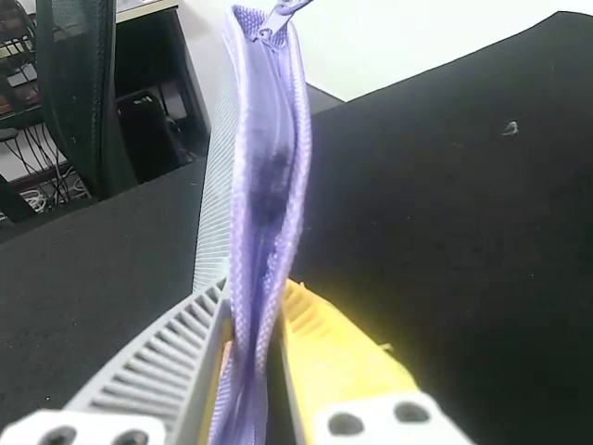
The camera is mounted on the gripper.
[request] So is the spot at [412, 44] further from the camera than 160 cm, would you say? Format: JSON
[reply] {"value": false}
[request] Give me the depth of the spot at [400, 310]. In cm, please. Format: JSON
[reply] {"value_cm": 29.3}
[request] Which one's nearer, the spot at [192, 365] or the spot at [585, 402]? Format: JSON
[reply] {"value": "spot at [192, 365]"}
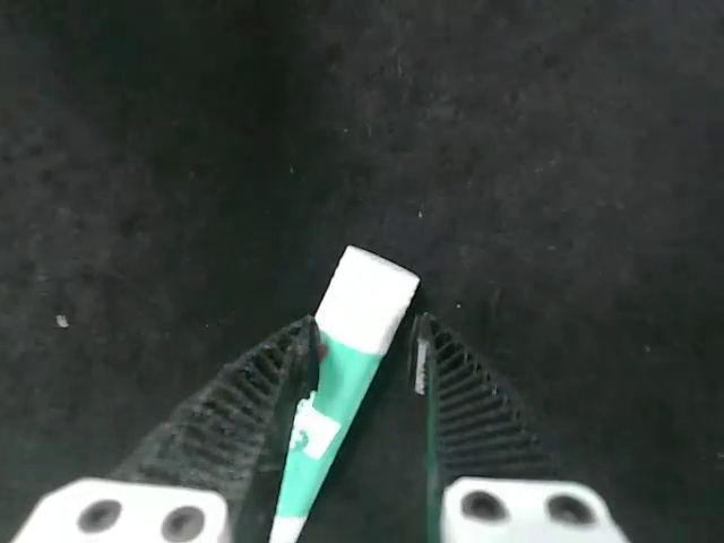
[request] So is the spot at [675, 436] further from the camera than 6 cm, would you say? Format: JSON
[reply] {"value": true}
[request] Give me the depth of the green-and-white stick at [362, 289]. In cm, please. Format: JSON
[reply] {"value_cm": 13.4}
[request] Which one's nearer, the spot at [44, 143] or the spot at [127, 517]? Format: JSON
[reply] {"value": "spot at [127, 517]"}
